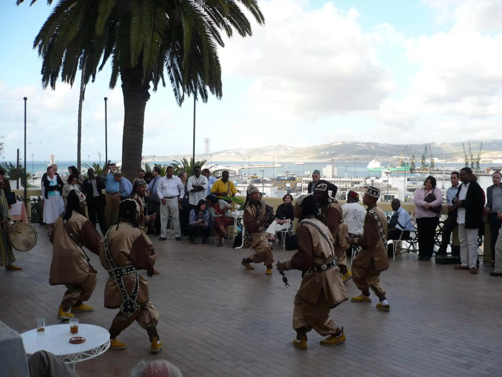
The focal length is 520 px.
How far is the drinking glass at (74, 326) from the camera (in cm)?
482.4
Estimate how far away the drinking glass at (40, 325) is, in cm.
483.2
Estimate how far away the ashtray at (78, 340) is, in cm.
463.7
